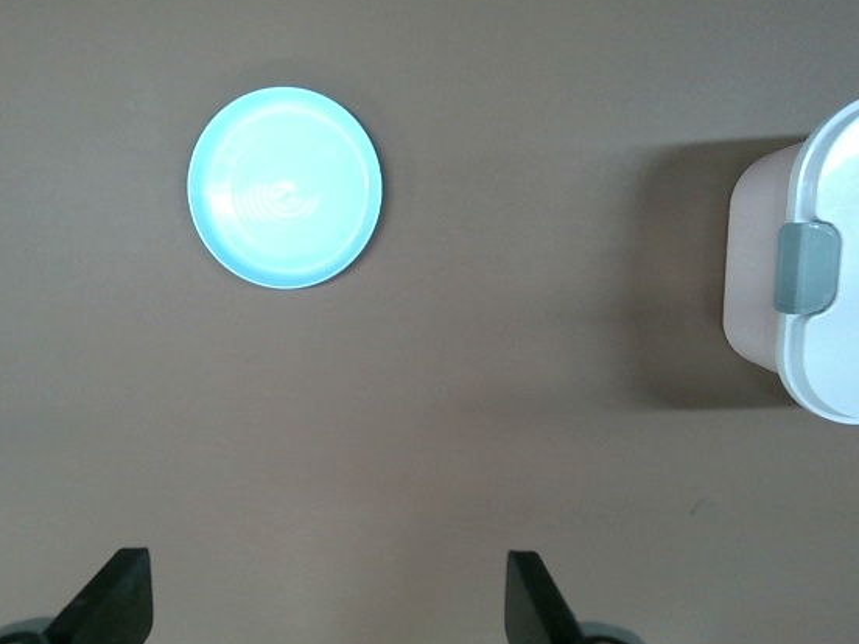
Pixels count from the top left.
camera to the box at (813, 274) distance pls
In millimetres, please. 424 millimetres.
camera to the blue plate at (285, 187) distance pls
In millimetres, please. 579 millimetres.
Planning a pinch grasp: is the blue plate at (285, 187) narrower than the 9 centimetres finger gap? no
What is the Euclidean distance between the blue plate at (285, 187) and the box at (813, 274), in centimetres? Around 43.6 centimetres.
